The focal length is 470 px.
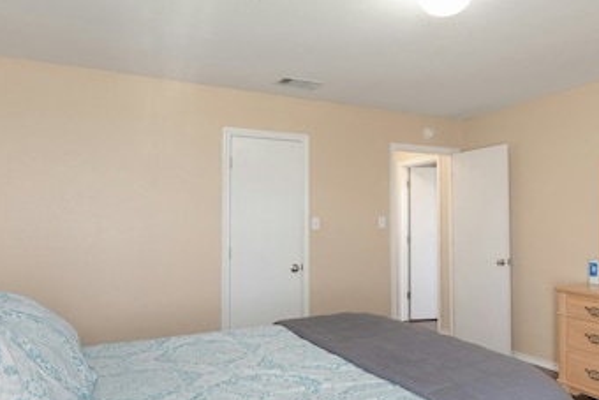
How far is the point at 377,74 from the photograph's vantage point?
3552 mm

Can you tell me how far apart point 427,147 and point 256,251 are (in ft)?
6.68

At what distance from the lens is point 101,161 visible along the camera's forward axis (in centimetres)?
376

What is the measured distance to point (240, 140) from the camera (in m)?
4.11

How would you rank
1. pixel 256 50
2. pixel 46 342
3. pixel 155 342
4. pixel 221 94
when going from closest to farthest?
pixel 46 342 → pixel 155 342 → pixel 256 50 → pixel 221 94

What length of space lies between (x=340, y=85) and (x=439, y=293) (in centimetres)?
298

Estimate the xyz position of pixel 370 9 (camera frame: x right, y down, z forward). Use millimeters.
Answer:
(400, -999, 2538)

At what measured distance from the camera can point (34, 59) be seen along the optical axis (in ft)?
12.0

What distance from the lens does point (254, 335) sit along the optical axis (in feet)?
8.33

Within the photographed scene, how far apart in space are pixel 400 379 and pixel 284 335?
0.98 m

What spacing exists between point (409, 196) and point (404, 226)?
41 centimetres

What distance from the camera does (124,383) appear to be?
1863 millimetres

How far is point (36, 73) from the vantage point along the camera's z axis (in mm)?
3680

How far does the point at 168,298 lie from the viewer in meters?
3.82

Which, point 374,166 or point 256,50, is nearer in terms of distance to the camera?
point 256,50

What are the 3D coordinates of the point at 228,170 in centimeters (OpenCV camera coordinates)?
(-54, -23, 405)

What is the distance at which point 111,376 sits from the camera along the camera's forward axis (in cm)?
196

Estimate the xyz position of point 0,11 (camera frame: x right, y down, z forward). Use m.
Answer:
(-1.52, -0.98, 2.92)

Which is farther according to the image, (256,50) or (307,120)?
(307,120)

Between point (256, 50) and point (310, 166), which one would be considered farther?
point (310, 166)

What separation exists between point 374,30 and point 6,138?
255cm

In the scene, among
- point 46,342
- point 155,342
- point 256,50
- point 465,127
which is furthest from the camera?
point 465,127

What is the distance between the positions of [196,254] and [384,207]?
5.77 feet
